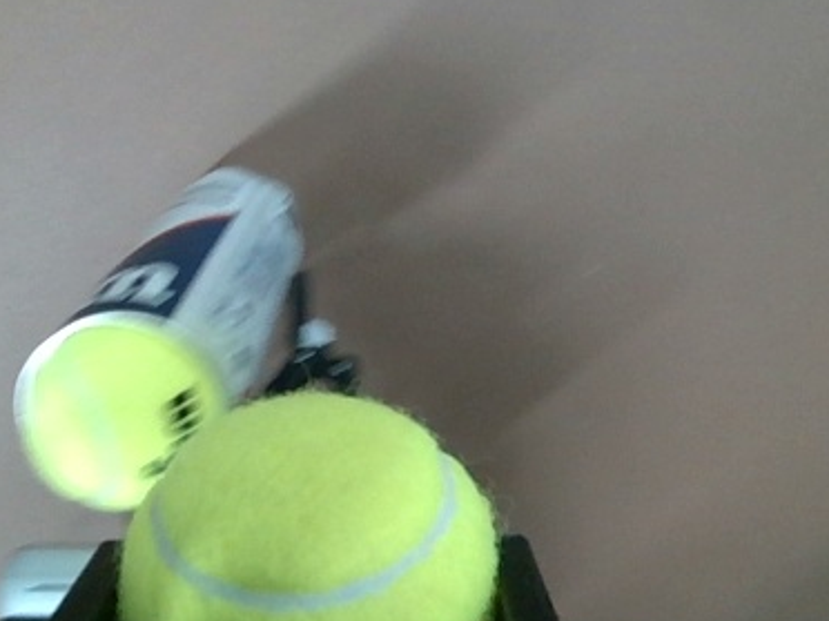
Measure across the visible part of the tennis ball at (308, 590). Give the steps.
Actual size ~ 5.9 cm
Edge pixels: (121, 590), (493, 590)
Size in pixels = 493 - 121 = 372 px
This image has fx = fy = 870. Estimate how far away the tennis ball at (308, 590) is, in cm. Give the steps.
Distance from the camera = focal length * actual size / size in pixels = 870 * 5.9 / 372 = 13.8 cm
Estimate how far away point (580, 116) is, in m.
0.459
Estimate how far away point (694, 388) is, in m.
0.512
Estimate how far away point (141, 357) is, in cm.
28.3
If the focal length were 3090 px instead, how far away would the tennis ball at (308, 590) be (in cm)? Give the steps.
Distance from the camera = focal length * actual size / size in pixels = 3090 * 5.9 / 372 = 49.0 cm
